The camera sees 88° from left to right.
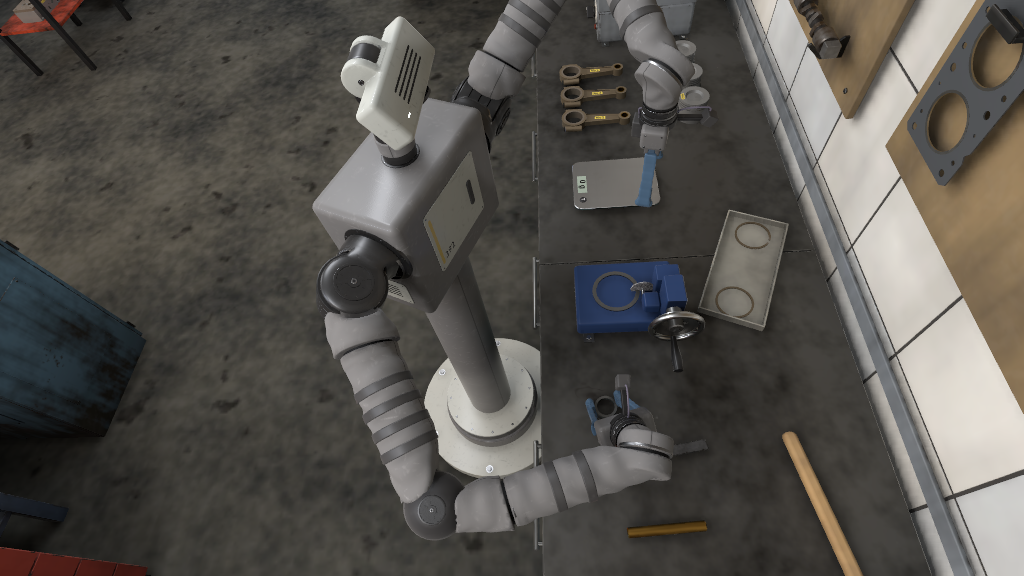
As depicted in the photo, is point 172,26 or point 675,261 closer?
point 675,261

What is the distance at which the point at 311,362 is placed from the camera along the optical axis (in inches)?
87.59

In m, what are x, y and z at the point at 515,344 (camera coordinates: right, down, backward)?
(0.014, 0.225, -2.108)

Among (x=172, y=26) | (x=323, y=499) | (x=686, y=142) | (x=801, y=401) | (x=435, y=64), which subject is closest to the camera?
(x=801, y=401)

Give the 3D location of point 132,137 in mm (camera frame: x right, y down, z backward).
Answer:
(-2305, -914, -3210)

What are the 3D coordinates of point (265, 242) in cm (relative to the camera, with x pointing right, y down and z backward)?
(-122.2, -22.6, -262.1)

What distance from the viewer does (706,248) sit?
127.7cm

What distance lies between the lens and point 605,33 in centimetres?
172.6

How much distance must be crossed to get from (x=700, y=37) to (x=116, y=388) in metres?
2.629

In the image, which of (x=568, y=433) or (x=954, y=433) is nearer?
(x=954, y=433)

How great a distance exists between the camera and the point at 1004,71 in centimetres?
68.1

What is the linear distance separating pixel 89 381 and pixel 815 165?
2.613m

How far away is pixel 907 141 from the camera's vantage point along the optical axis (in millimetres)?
879

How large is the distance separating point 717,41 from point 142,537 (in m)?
2.630

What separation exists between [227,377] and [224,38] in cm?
270.7

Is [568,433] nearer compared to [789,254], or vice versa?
[568,433]

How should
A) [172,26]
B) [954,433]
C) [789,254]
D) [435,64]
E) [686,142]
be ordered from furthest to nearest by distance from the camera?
1. [172,26]
2. [435,64]
3. [686,142]
4. [789,254]
5. [954,433]

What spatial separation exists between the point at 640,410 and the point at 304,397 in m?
1.623

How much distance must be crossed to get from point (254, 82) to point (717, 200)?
3.156 m

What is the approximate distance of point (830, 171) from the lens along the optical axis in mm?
1184

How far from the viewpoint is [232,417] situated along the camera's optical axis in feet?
6.991

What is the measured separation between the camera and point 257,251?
2595 mm

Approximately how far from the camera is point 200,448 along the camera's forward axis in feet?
6.808
